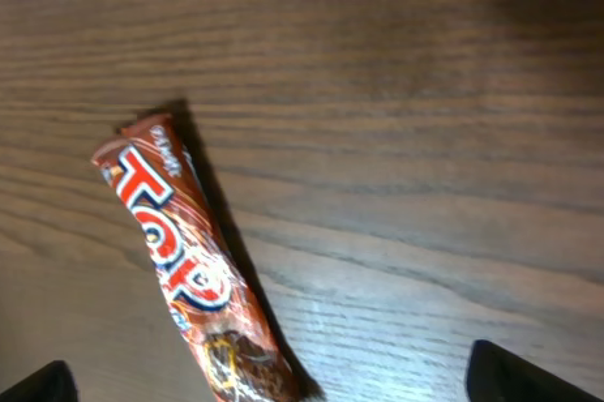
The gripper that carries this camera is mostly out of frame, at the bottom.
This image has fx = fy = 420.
Input: gripper pushed 8 centimetres where it points... still short of the orange snack packet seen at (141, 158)?
A) Yes
B) No
Output: A
Input: How far should you strafe to line up with the orange snack packet?
A) 6 centimetres to the left
B) 6 centimetres to the right
Output: A
Input: Compute the up-down displacement of the orange snack packet from the gripper's pointing axis in the end effector's frame.
A) 2 centimetres down
B) 2 centimetres up
Output: B
